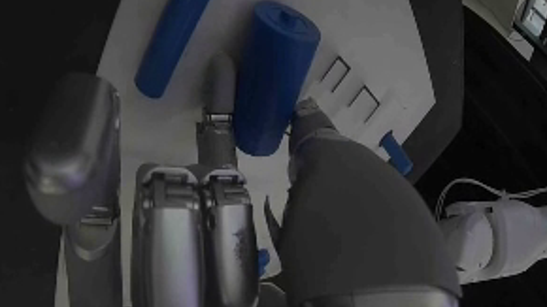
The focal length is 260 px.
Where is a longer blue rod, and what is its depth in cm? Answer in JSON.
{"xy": [178, 27], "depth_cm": 9.0}
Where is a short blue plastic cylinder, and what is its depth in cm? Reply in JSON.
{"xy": [270, 72], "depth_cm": 11.2}
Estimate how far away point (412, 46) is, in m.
0.206
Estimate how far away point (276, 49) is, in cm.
10.6
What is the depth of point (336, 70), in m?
0.158
